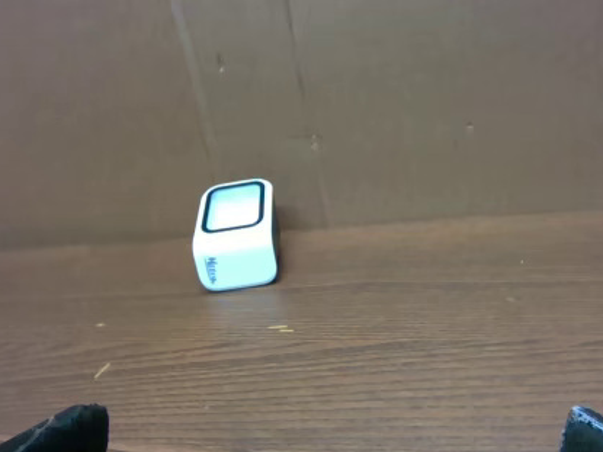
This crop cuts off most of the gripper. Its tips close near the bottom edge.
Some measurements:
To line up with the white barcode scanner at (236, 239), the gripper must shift left.
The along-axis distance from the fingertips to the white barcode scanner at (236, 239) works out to 40.7 cm.
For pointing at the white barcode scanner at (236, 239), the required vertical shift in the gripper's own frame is down.
